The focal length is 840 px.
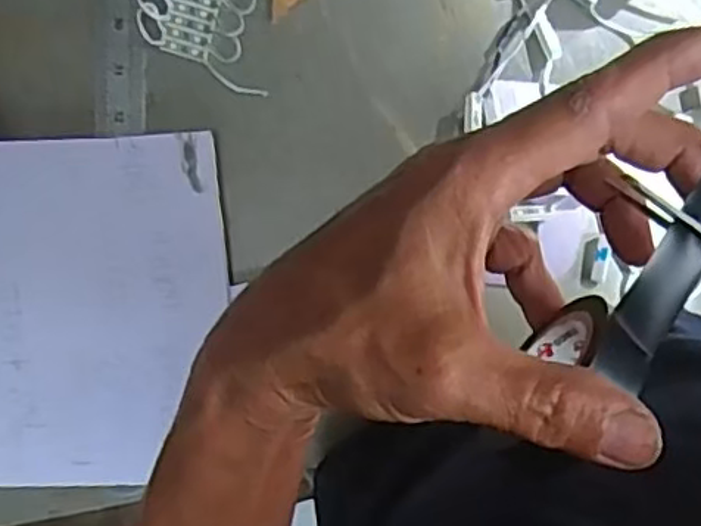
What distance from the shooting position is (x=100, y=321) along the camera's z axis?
1.610ft

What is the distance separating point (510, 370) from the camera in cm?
22.8

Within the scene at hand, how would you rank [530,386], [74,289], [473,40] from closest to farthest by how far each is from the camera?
[530,386], [473,40], [74,289]

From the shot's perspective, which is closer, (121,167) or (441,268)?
(441,268)

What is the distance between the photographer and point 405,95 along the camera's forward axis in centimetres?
45.6

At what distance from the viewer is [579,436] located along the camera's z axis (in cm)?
22.7

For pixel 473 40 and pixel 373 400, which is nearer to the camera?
pixel 373 400

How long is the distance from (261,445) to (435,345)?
0.232ft

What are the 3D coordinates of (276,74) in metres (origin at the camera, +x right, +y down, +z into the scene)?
(-0.040, -0.103, 0.464)

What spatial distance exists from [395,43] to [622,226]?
213 mm

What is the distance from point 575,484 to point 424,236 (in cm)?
10.5

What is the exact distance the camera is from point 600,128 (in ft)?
0.76

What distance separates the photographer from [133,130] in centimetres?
48.1

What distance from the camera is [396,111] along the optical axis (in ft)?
1.50

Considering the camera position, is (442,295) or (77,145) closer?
(442,295)

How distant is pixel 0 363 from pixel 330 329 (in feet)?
1.09

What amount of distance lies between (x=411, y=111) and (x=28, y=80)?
0.704ft

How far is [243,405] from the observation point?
25.2cm

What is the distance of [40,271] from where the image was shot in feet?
1.61

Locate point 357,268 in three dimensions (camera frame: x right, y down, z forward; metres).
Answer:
(0.002, 0.002, 0.237)

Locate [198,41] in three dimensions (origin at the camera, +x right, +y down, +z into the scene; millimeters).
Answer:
(-82, -120, 466)

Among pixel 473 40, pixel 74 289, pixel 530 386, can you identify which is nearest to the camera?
pixel 530 386

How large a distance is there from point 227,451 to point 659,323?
5.42 inches
